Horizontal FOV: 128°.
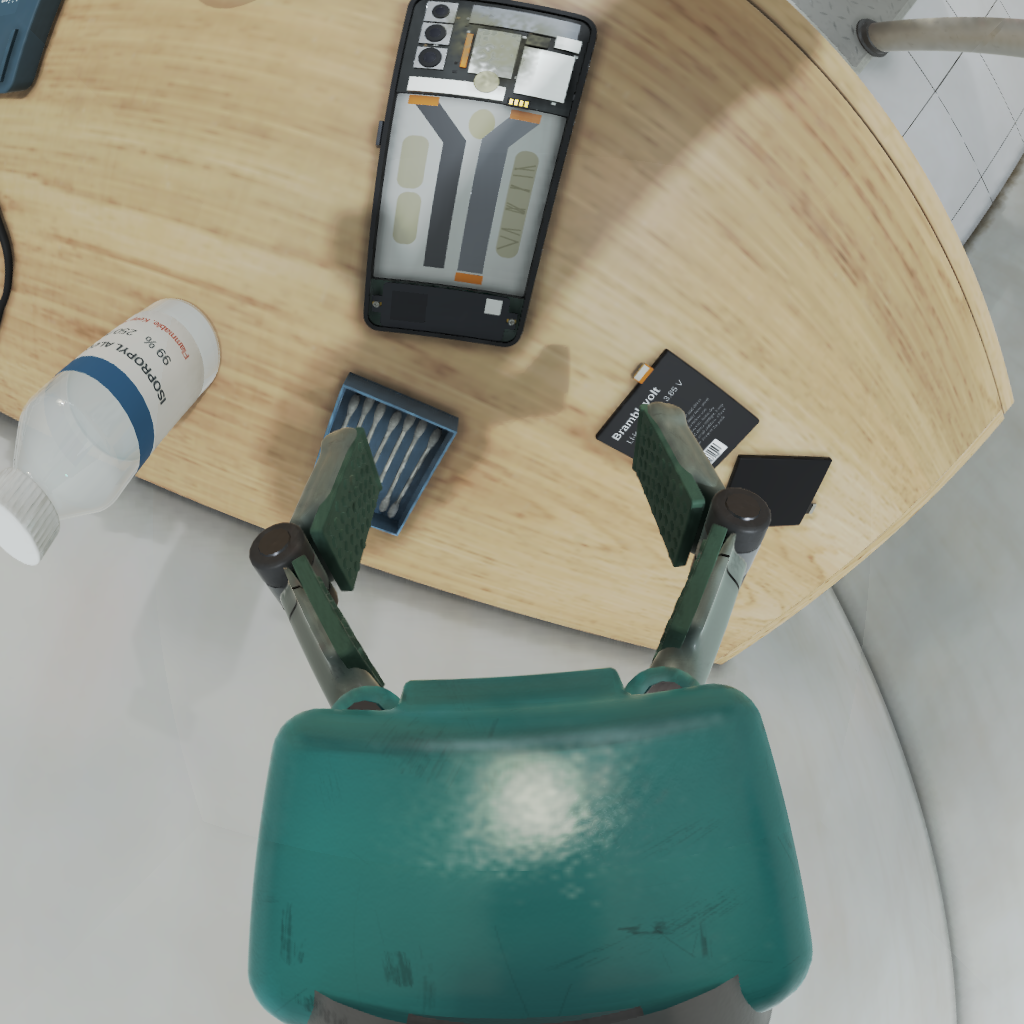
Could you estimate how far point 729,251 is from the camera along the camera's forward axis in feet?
0.57

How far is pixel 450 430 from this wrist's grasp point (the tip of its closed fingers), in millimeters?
97

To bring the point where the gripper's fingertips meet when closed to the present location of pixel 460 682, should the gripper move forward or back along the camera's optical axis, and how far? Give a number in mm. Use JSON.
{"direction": "back", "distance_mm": 72}

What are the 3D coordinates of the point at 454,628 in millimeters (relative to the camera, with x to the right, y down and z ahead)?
(-42, 84, 322)

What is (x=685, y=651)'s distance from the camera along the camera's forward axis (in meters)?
0.08

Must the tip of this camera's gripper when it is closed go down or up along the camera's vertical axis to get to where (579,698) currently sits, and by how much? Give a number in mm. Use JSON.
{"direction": "down", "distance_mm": 43}

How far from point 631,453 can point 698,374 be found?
0.06 metres

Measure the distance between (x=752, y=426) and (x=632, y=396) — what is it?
80mm

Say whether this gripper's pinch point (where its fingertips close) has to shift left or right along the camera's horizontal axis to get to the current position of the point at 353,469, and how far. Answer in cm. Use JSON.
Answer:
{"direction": "left", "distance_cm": 4.2}

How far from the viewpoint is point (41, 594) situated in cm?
16.2

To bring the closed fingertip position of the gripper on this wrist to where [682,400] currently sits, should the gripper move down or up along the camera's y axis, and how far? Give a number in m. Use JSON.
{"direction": "up", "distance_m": 0.042}

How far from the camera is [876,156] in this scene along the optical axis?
0.13 metres

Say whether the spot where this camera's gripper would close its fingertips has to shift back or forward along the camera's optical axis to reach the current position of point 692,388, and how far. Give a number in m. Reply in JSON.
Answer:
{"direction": "forward", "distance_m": 0.086}

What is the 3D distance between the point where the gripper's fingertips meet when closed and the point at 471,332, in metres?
0.09

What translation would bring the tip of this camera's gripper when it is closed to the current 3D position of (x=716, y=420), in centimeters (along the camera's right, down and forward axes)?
(11.7, -3.4, 10.0)

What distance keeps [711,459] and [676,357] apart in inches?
2.92

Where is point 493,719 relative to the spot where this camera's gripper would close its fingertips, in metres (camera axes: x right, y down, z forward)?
(0.000, 0.044, -0.081)

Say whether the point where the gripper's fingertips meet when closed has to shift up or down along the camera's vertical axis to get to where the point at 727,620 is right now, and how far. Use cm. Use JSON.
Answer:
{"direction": "down", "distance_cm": 3.9}

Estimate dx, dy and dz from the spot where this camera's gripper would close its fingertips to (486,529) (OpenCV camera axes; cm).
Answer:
(-1.4, 2.8, 15.9)

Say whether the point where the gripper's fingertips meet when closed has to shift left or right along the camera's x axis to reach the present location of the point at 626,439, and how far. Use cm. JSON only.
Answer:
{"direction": "right", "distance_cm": 6.5}
